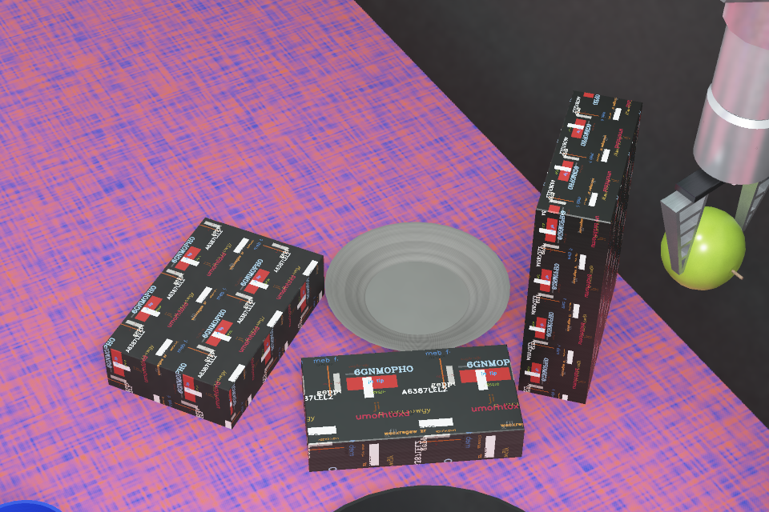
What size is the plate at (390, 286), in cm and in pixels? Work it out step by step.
Real size ≈ 16.7 cm
Edges: (325, 291), (509, 279)
Size in pixels = √((509 − 325)² + (291 − 279)²) = 184 px
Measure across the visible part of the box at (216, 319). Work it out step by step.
Real size ≈ 13.0 cm
Edges: (156, 279), (277, 361)
Size in pixels = √((277 − 156)² + (361 − 279)²) = 146 px
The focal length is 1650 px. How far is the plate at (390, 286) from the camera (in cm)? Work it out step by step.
Distance = focal length × real size / size in pixels = 1650 × 16.7 / 184 = 149.8 cm
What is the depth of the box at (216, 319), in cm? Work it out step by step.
Distance = focal length × real size / size in pixels = 1650 × 13.0 / 146 = 146.9 cm
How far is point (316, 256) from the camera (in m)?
1.469
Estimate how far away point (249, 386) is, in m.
1.395
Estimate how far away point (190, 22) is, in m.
1.808
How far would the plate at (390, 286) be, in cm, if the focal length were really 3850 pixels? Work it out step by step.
Distance = focal length × real size / size in pixels = 3850 × 16.7 / 184 = 349.4 cm
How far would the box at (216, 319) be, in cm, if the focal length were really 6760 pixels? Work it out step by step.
Distance = focal length × real size / size in pixels = 6760 × 13.0 / 146 = 601.9 cm
